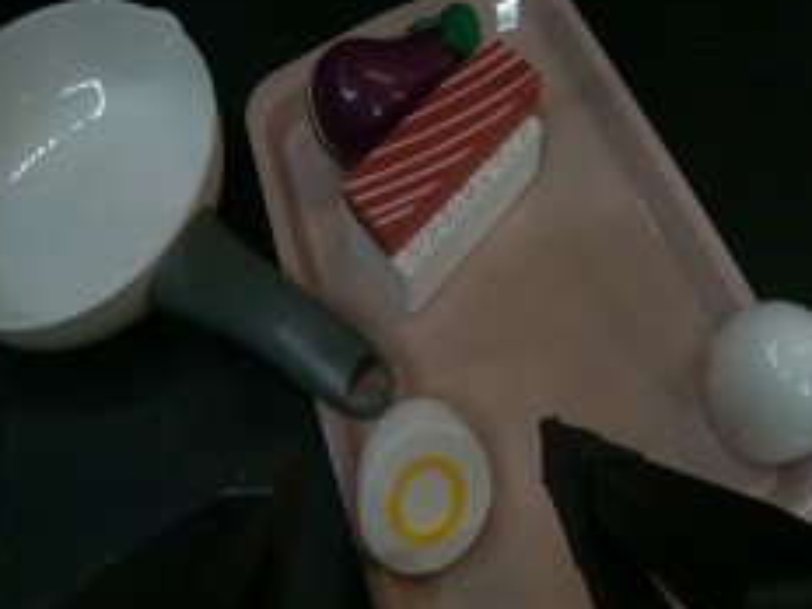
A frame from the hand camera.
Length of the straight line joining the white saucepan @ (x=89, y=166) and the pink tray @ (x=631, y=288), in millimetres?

219

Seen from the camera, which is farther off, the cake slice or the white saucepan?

white saucepan

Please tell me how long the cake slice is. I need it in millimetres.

75

